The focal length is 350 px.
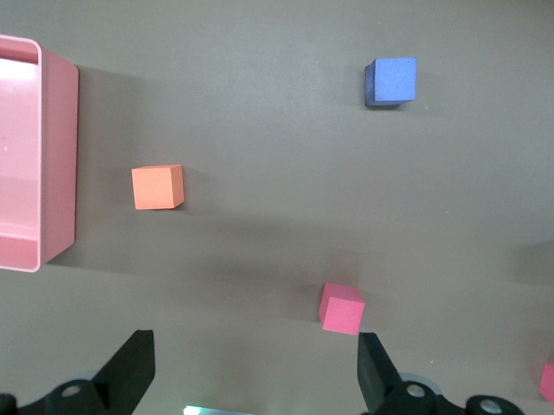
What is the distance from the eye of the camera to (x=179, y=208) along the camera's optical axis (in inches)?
23.20

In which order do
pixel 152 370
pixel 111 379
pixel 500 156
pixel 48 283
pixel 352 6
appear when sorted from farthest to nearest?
1. pixel 48 283
2. pixel 500 156
3. pixel 352 6
4. pixel 152 370
5. pixel 111 379

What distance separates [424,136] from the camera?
0.565 metres

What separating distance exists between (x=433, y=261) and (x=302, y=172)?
0.279 metres

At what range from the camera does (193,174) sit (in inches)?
22.75

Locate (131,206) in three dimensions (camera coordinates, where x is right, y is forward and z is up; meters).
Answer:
(-0.248, 0.589, 0.002)

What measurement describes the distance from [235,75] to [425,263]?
454mm

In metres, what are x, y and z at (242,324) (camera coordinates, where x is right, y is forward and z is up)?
(-0.063, 0.630, -0.213)

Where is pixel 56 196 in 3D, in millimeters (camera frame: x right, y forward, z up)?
(-336, 525, 16)

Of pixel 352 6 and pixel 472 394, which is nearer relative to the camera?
pixel 352 6

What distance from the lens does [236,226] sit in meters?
0.595

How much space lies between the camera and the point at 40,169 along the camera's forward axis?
0.476 meters

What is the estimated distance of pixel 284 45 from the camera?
538 millimetres

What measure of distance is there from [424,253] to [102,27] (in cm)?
64.5

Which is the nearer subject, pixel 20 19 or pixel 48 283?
pixel 20 19

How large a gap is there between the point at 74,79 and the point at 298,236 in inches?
17.18

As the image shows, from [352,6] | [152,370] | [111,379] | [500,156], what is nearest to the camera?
[111,379]

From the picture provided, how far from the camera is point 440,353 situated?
0.639 m

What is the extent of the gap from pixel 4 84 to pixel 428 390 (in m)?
0.702

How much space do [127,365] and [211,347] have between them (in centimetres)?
55.9

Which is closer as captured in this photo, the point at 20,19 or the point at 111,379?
the point at 111,379

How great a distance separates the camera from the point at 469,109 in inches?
21.88

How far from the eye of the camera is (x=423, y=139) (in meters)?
0.565
